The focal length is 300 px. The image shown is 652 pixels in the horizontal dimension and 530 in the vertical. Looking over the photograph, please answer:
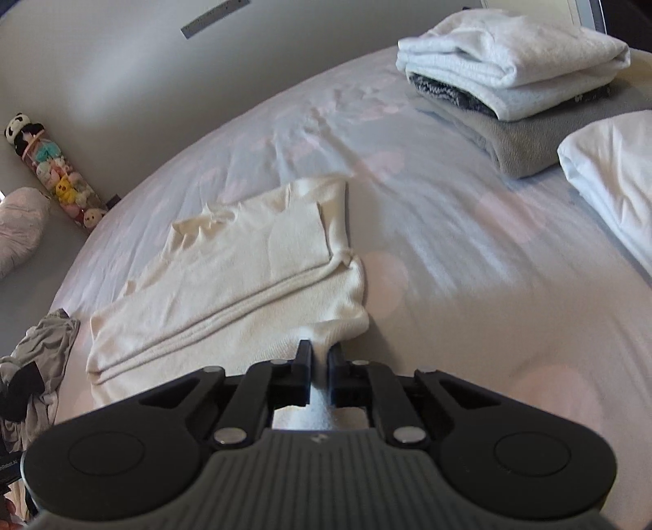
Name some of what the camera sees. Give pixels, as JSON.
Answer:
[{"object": "white pillow", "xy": [611, 175]}]

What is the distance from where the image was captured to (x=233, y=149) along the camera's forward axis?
0.707 meters

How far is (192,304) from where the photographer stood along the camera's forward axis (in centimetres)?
33.1

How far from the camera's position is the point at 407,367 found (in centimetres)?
19.4

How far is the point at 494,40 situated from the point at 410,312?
29.2 cm

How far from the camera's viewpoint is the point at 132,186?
6.142 feet

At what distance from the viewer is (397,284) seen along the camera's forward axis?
9.55 inches

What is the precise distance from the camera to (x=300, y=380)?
0.094 metres

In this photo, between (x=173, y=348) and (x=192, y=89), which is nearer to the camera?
(x=173, y=348)

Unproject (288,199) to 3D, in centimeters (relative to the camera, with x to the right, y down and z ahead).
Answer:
(-4.3, -10.0, 39.8)

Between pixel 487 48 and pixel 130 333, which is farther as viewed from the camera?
pixel 130 333

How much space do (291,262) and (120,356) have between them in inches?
10.44

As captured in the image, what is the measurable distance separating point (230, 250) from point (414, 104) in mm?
367

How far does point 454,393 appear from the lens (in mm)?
77

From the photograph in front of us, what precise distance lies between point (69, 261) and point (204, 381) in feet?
7.676

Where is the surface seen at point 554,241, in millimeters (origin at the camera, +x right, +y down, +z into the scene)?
(194, -28, 196)

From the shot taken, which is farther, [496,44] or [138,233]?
[138,233]

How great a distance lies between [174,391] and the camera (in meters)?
0.075
